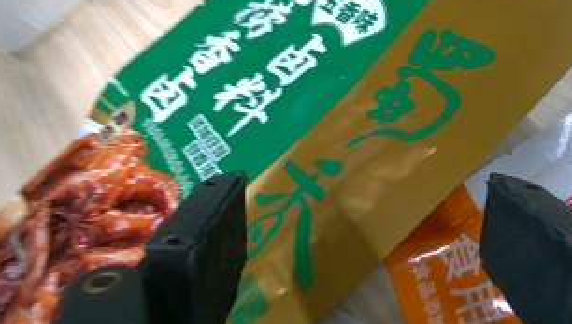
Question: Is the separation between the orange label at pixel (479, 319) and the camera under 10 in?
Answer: Yes.

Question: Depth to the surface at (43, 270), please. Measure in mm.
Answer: 168 mm.

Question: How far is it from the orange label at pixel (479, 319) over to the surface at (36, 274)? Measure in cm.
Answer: 16.7 cm.

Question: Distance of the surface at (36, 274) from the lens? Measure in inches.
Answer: 6.8 in.

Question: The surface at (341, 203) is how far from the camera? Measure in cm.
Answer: 11.7 cm.

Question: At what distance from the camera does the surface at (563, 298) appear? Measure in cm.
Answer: 6.3 cm.

